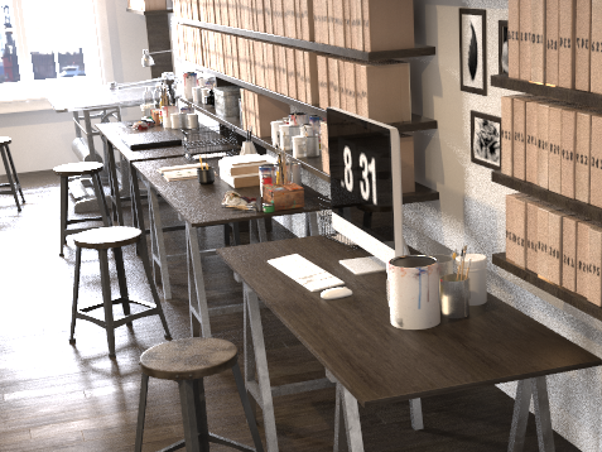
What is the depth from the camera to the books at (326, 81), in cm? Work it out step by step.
Edge pixels: (326, 56), (330, 107)
True span across the line of sight ≈ 21.6 cm
Apparent span = √((330 - 326)² + (107 - 56)²) = 51 px
Focal length ≈ 1120 px
Depth = focal length × true span / apparent span = 1120 × 21.6 / 51 = 474.4 cm
